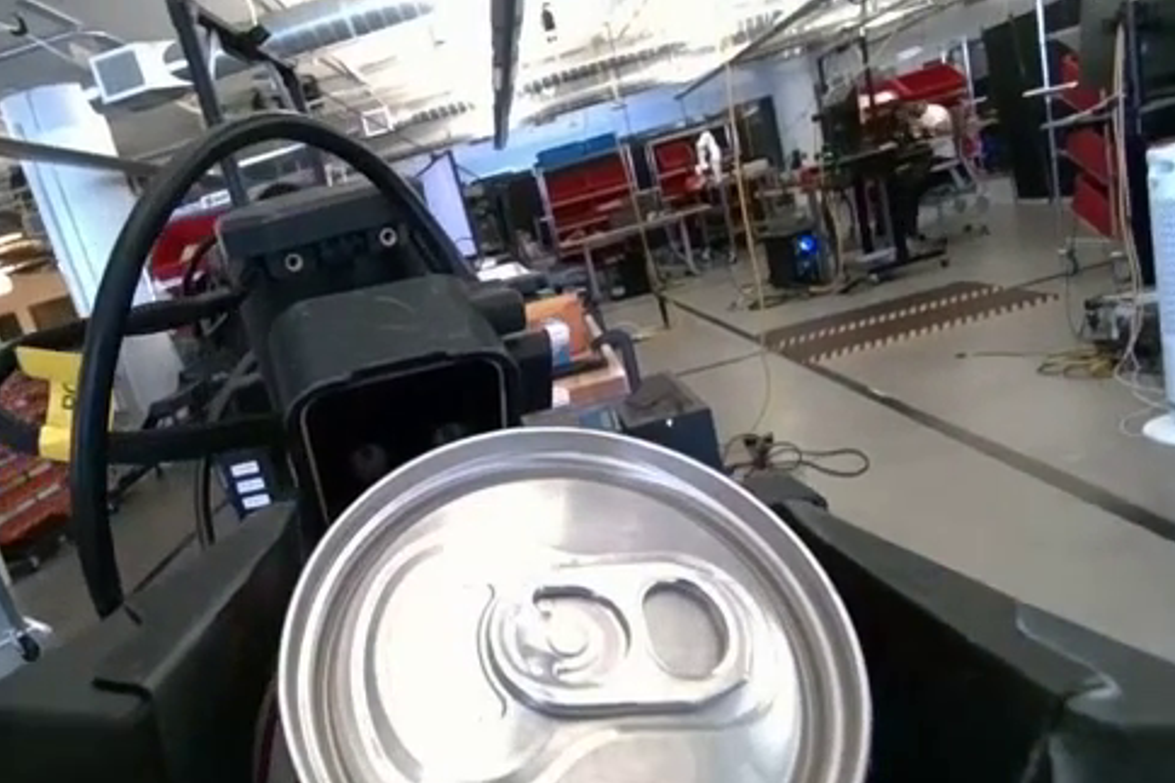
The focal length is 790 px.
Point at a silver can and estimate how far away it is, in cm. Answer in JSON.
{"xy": [570, 670], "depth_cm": 7.0}
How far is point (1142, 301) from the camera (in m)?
3.061
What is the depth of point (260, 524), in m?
0.100
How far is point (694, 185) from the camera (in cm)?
563.7
